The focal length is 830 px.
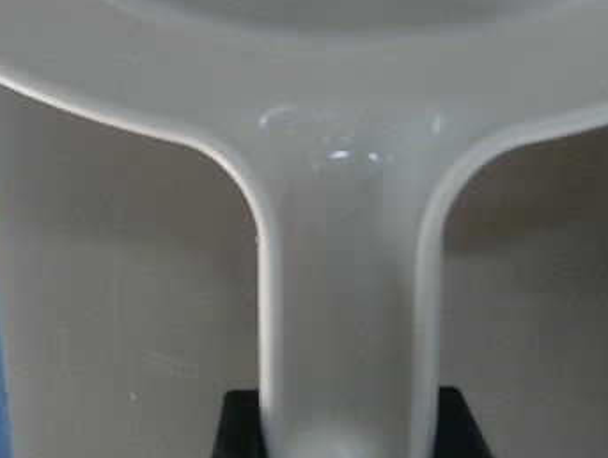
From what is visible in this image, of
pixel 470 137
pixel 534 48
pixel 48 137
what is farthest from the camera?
pixel 48 137

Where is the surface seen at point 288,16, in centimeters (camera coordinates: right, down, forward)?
(-0.4, -4.8, 18.9)

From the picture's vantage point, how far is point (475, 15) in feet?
0.607

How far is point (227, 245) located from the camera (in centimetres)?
21.4

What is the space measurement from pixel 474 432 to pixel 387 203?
44 millimetres

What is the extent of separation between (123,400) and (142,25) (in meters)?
0.105

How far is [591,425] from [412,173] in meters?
0.106

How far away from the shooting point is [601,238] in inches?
8.03

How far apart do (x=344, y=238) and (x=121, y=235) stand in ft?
0.271

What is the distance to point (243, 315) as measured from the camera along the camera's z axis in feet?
0.718

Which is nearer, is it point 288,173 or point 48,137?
point 288,173

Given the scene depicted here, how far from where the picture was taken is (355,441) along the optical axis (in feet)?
0.501

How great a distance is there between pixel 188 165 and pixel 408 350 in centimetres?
8.4

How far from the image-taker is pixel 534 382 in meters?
0.217

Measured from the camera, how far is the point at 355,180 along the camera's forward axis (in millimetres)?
156

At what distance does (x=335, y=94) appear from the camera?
0.536ft

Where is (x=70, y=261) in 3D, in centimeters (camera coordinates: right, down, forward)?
(-6.2, 0.9, 21.9)

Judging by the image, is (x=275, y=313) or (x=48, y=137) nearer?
(x=275, y=313)

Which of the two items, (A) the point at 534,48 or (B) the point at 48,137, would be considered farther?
(B) the point at 48,137

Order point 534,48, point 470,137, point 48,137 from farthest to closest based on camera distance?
point 48,137 > point 534,48 > point 470,137

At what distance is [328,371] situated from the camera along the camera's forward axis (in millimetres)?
153

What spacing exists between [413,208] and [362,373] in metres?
0.032

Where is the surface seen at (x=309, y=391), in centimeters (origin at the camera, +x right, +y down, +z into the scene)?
(0.1, 3.0, 15.3)
